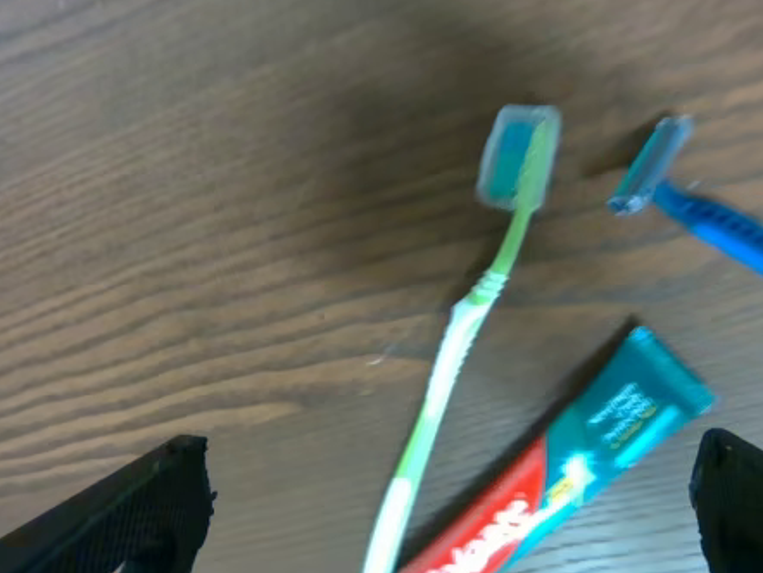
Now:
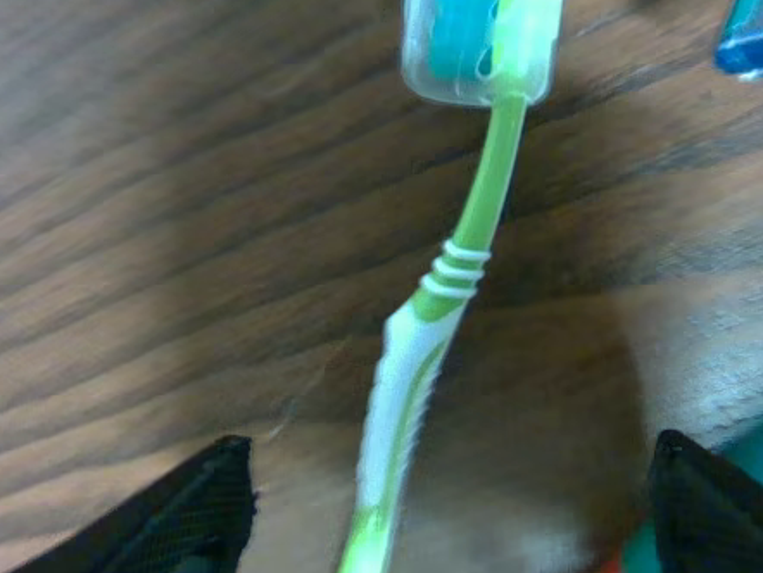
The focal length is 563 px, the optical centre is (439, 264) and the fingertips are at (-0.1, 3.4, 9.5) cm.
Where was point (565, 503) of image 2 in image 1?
[529, 391]
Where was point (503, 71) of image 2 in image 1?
[521, 196]
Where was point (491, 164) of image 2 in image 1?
[511, 237]
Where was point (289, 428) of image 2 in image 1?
[386, 360]
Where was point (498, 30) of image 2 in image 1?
[522, 178]
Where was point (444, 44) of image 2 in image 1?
[496, 181]
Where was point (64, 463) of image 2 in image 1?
[256, 366]
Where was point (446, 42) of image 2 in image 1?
[497, 180]
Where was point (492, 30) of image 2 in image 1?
[520, 177]
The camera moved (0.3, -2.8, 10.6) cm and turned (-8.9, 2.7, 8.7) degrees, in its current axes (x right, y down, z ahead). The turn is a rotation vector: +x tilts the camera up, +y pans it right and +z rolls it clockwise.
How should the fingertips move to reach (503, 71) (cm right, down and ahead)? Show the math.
In image 1: (521, 196)
Lens distortion: small, but the point shifts too little to triangulate reliably
Estimated depth ≈ 9.0 cm
Right of the camera = (x - centre x) × depth / focal length = (503 - 439) × 9.0 / 563 = 1.0 cm
Down from the camera = (y - centre y) × depth / focal length = (71 - 264) × 9.0 / 563 = -3.1 cm
From the fingertips = (right, down, depth) - fingertips = (1.0, -3.1, 9.0) - (-0.1, 3.4, 9.5) = (1.1, -6.5, -0.5) cm
Would closing now pinch that exact spot? no
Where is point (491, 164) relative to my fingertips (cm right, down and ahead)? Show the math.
In image 1: (511, 237)
Lens distortion: small, but the point shifts too little to triangulate reliably
Estimated depth ≈ 9.6 cm
Right of the camera = (x - centre x) × depth / focal length = (491 - 439) × 9.6 / 563 = 0.9 cm
Down from the camera = (y - centre y) × depth / focal length = (164 - 264) × 9.6 / 563 = -1.7 cm
From the fingertips = (right, down, depth) - fingertips = (0.9, -1.7, 9.6) - (-0.1, 3.4, 9.5) = (1.0, -5.1, 0.1) cm
Would closing now pinch that exact spot? no
